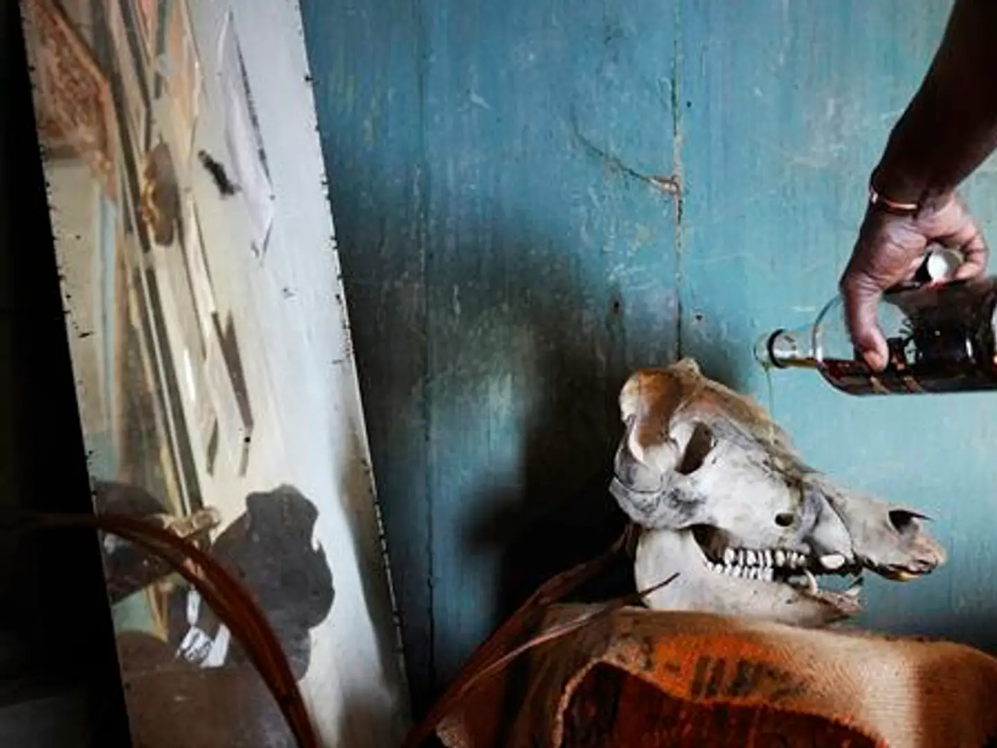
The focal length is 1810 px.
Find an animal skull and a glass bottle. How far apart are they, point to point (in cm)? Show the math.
Animal skull: pixel (746, 510), depth ≈ 154.4 cm
Glass bottle: pixel (940, 336), depth ≈ 151.4 cm
Difference in the image plane ≈ 21.8 cm
Depth difference = 154.4 - 151.4 = 3.0 cm
Distance = √(difference in the image plane² + depth difference²) = √(21.8² + 3.0²) = 22.0 cm
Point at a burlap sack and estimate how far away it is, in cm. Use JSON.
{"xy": [746, 691], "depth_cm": 139.4}
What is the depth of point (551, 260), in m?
1.809
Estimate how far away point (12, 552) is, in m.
1.670
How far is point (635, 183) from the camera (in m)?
1.801
